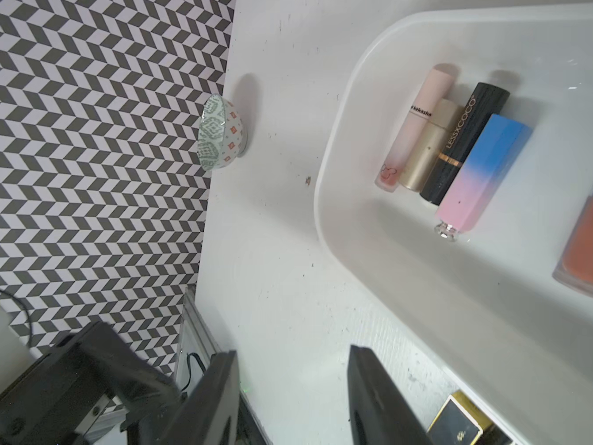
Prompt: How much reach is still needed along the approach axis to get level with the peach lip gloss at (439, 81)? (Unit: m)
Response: 0.163 metres

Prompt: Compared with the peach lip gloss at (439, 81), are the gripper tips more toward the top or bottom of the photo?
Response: Bottom

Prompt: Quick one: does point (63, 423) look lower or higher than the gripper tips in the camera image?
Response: Lower

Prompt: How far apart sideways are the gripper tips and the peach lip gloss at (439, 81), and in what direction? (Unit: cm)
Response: Right: 11.3 centimetres

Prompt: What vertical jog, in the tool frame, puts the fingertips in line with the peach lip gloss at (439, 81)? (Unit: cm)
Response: Up: 5.9 centimetres

